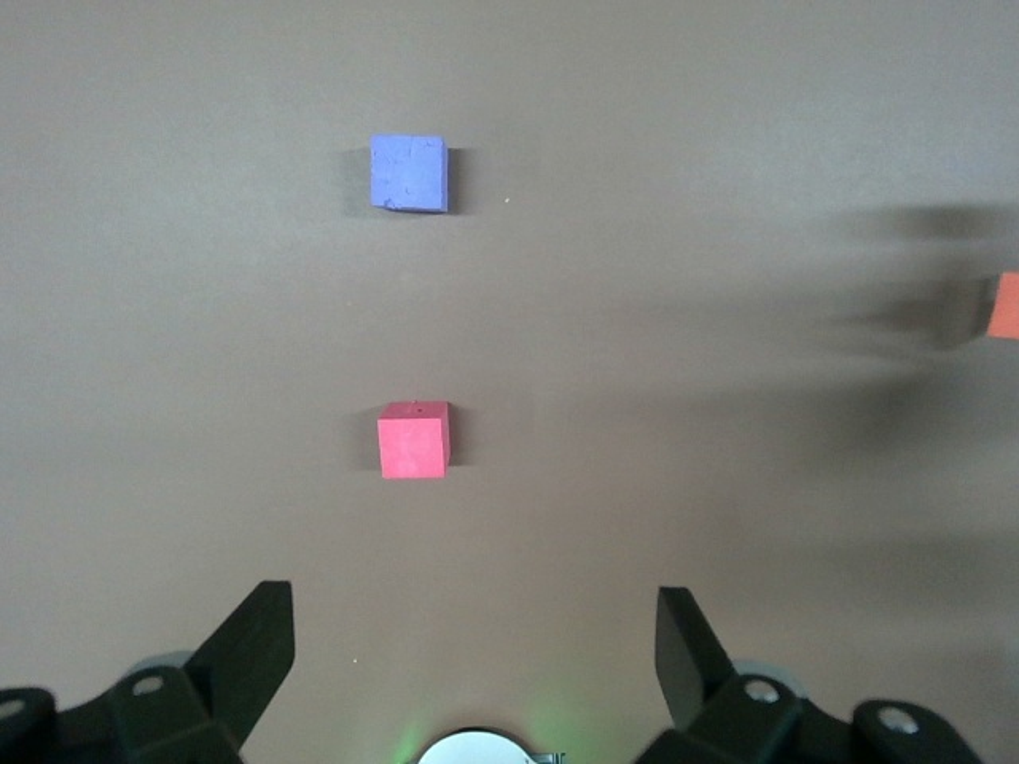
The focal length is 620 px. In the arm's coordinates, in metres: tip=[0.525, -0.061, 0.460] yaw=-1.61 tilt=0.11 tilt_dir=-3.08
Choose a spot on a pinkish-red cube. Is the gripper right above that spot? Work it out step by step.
Pinkish-red cube: pixel (411, 425)
Spot straight below the gripper: (499, 361)
Error right in the image ≈ -0.082 m
Error up in the image ≈ -0.050 m
Image right, in the arm's axes = (cos(yaw), sin(yaw)) = (cos(-1.61), sin(-1.61)) = (-0.039, -0.999)
Image up, in the arm's axes = (-sin(yaw), cos(yaw)) = (0.999, -0.039)
Move = error right × image right + error up × image up = -0.082 × (-0.039, -0.999) + (-0.050) × (0.999, -0.039) = (-0.047, 0.084) m
New position = tip + move = (0.525, -0.061) + (-0.047, 0.084) = (0.478, 0.023) m
Distance to move = √((-0.047)² + 0.084²) = 0.096 m
Lined up (within 0.02 m)? 0.096 ≥ 0.02, so no
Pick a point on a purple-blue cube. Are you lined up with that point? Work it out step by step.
Purple-blue cube: pixel (408, 163)
Spot straight below the gripper: (499, 361)
Error right in the image ≈ -0.071 m
Error up in the image ≈ 0.182 m
Image right, in the arm's axes = (cos(yaw), sin(yaw)) = (cos(-1.61), sin(-1.61)) = (-0.039, -0.999)
Image up, in the arm's axes = (-sin(yaw), cos(yaw)) = (0.999, -0.039)
Move = error right × image right + error up × image up = -0.071 × (-0.039, -0.999) + 0.182 × (0.999, -0.039) = (0.185, 0.064) m
New position = tip + move = (0.525, -0.061) + (0.185, 0.064) = (0.710, 0.003) m
Distance to move = √(0.185² + 0.064²) = 0.196 m
Lined up (within 0.02 m)? 0.196 ≥ 0.02, so no
